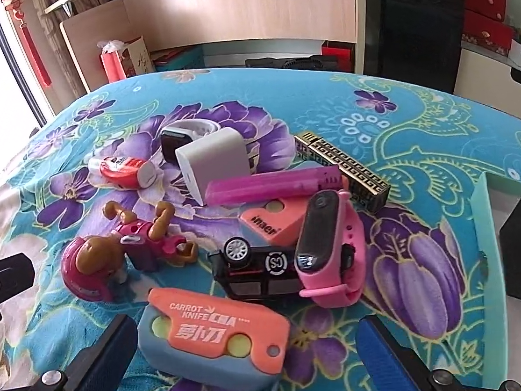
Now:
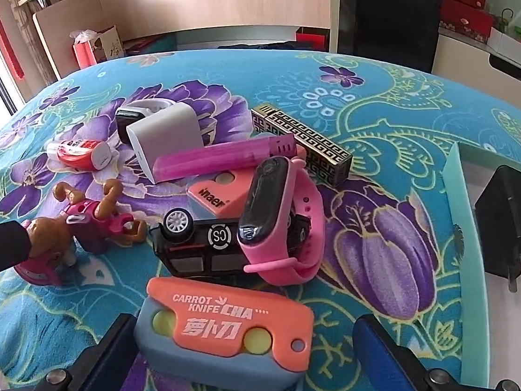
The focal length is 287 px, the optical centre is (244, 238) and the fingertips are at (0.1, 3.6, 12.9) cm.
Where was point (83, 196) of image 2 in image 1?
[135, 216]
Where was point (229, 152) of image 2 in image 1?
[279, 181]
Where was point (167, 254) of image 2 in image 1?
[226, 278]
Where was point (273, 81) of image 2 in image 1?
[310, 106]
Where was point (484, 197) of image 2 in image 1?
[507, 225]
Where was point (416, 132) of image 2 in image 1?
[446, 159]
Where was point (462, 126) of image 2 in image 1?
[488, 151]
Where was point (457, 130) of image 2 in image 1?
[484, 156]
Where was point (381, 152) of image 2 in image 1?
[414, 180]
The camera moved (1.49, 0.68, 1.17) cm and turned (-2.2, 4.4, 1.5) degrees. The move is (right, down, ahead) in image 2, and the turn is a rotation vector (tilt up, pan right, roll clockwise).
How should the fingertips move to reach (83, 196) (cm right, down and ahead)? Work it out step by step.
In image 1: (135, 216)
Lens distortion: too large to triangulate
Depth by eye ≈ 14.9 cm
Right of the camera ≈ -9.5 cm
Down from the camera ≈ -2.5 cm
From the fingertips = (right, down, depth) − fingertips = (-9.5, -2.5, 14.9) − (0.1, 3.6, 12.9) = (-9.6, -6.1, 2.0) cm
Between the fingers? no
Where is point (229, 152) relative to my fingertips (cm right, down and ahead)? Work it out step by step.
In image 1: (279, 181)
Lens distortion: too large to triangulate
Depth by eye ≈ 14.8 cm
Right of the camera ≈ -0.8 cm
Down from the camera ≈ -4.6 cm
From the fingertips = (right, down, depth) − fingertips = (-0.8, -4.6, 14.8) − (0.1, 3.6, 12.9) = (-0.9, -8.2, 1.9) cm
Between the fingers? no
